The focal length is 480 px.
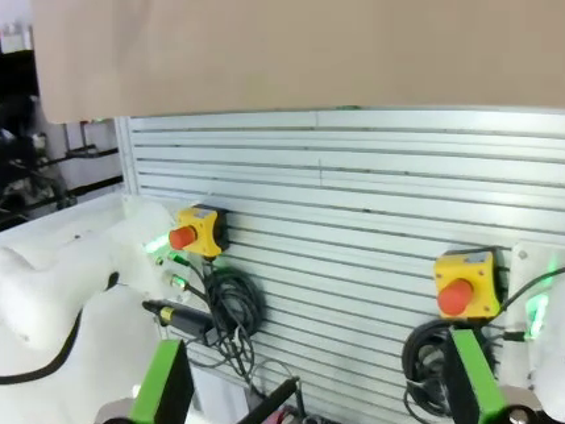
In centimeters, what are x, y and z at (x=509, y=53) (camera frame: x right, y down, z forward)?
(20.5, -14.5, 38.7)

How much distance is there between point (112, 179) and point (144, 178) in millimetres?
374

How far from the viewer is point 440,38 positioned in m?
0.42

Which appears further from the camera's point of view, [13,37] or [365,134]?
[13,37]

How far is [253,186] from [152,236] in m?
0.24

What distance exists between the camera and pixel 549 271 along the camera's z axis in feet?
1.77

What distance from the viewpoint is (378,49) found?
0.46 m

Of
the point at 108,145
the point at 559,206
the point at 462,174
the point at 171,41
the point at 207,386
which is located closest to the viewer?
the point at 559,206

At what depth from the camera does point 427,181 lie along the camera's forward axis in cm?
62.0

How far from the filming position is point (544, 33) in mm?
361

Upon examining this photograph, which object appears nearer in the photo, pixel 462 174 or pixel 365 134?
pixel 462 174

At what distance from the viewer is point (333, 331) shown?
809mm

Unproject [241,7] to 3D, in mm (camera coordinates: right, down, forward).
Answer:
(-52, -249, 548)

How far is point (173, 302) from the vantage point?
1035 millimetres

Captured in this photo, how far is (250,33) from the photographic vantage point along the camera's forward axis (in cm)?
55.3

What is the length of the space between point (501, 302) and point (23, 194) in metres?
3.31

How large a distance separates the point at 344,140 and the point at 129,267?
0.48m

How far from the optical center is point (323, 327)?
82.1 cm

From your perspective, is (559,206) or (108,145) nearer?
(559,206)

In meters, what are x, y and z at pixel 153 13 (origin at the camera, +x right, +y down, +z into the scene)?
(-0.191, -0.288, 0.644)

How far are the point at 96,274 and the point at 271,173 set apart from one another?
0.37 m

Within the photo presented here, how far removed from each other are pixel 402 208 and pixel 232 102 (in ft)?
0.90

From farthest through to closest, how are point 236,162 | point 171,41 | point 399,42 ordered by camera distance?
1. point 236,162
2. point 171,41
3. point 399,42
